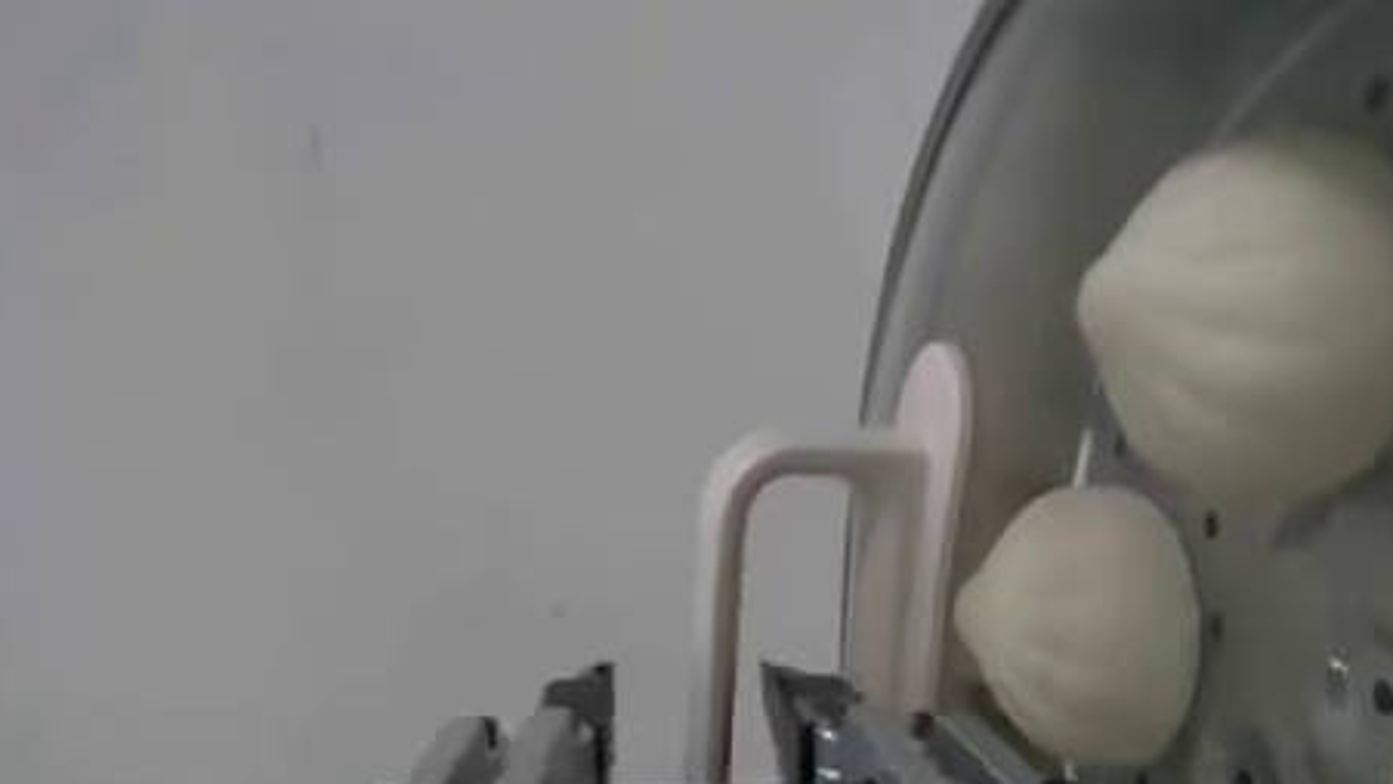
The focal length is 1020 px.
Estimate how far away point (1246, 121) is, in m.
0.236
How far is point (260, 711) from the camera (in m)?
0.538
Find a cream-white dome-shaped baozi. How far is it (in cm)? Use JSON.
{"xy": [1261, 291], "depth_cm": 19.5}
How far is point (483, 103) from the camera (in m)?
0.499
